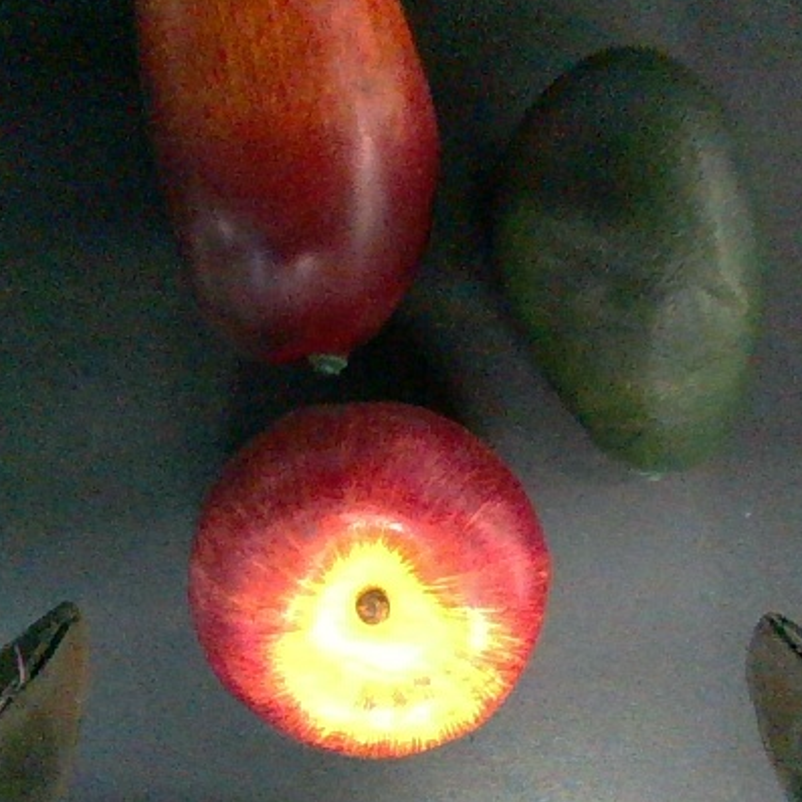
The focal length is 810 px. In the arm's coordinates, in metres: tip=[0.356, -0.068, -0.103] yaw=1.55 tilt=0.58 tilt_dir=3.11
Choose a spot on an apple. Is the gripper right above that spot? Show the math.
Apple: pixel (370, 600)
Going straight down, the gripper lands at: (388, 592)
Gap right in the image ≈ -0.003 m
Gap up in the image ≈ -0.001 m
Image right, in the arm's axes = (cos(yaw), sin(yaw)) = (cos(1.55), sin(1.55)) = (0.021, 1.000)
Image up, in the arm's axes = (-sin(yaw), cos(yaw)) = (-1.000, 0.021)
Move = gap right × image right + gap up × image up = -0.003 × (0.021, 1.000) + (-0.001) × (-1.000, 0.021) = (0.001, -0.003) m
Target = tip + move = (0.356, -0.068) + (0.001, -0.003) = (0.357, -0.071) m
Length of the move = √(0.001² + (-0.003)²) = 0.003 m
Lined up (within 0.02 m)? 0.003 < 0.02, so yes
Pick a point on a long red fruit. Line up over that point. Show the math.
Long red fruit: pixel (289, 146)
Going straight down, the gripper lands at: (388, 592)
Gap right in the image ≈ -0.021 m
Gap up in the image ≈ 0.087 m
Image right, in the arm's axes = (cos(yaw), sin(yaw)) = (cos(1.55), sin(1.55)) = (0.021, 1.000)
Image up, in the arm's axes = (-sin(yaw), cos(yaw)) = (-1.000, 0.021)
Move = gap right × image right + gap up × image up = -0.021 × (0.021, 1.000) + 0.087 × (-1.000, 0.021) = (-0.087, -0.019) m
Target = tip + move = (0.356, -0.068) + (-0.087, -0.019) = (0.269, -0.087) m
Length of the move = √((-0.087)² + (-0.019)²) = 0.089 m
Lined up before the move (within 0.02 m)? 0.089 ≥ 0.02, so no
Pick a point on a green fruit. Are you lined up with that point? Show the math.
Green fruit: pixel (633, 247)
Going straight down, the gripper lands at: (388, 592)
Gap right in the image ≈ 0.049 m
Gap up in the image ≈ 0.070 m
Image right, in the arm's axes = (cos(yaw), sin(yaw)) = (cos(1.55), sin(1.55)) = (0.021, 1.000)
Image up, in the arm's axes = (-sin(yaw), cos(yaw)) = (-1.000, 0.021)
Move = gap right × image right + gap up × image up = 0.049 × (0.021, 1.000) + 0.070 × (-1.000, 0.021) = (-0.069, 0.050) m
Target = tip + move = (0.356, -0.068) + (-0.069, 0.050) = (0.287, -0.018) m
Length of the move = √((-0.069)² + 0.050²) = 0.085 m
Lined up (within 0.02 m)? 0.085 ≥ 0.02, so no
